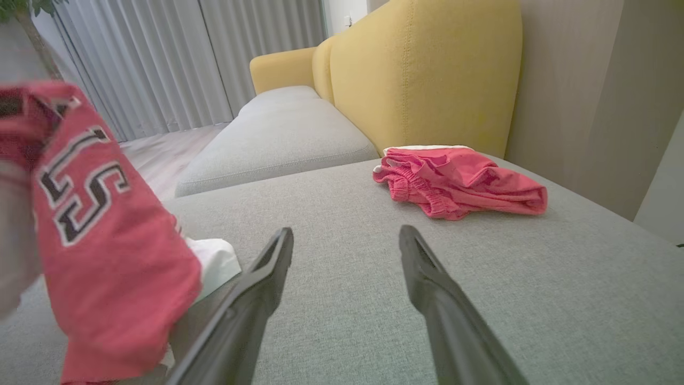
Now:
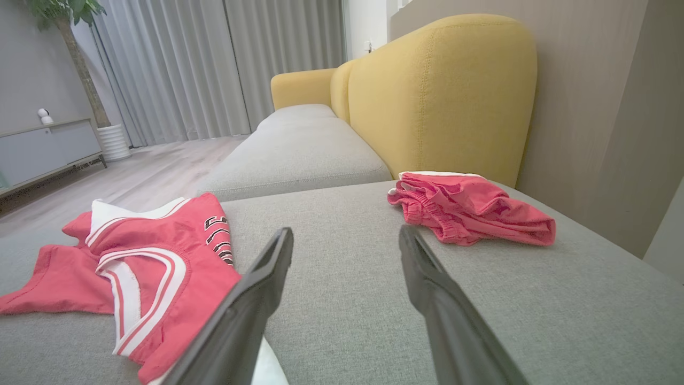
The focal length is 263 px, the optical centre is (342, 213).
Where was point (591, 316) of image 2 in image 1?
[587, 284]
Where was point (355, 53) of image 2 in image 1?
[335, 30]
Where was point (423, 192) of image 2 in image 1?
[409, 167]
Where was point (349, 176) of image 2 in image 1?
[335, 157]
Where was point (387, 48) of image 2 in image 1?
[367, 19]
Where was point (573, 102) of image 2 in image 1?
[560, 66]
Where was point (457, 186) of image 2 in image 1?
[444, 158]
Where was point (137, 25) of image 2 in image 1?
[103, 13]
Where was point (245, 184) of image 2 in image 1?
[226, 172]
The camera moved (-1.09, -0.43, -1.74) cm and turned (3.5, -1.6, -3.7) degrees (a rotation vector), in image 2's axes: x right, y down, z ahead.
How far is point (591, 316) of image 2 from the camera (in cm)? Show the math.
Same point in image 1: (587, 284)
Lens distortion: too large to triangulate
Estimated depth ≈ 21.5 cm
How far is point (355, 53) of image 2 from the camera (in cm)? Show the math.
Same point in image 1: (335, 30)
Lens distortion: small
Without the rotation = (335, 30) rotated by (-3.5, 1.6, 3.7) degrees = (353, 53)
Parallax in x = 353 − 355 = -2 px, too small to triangulate
Estimated depth ≈ 278.1 cm
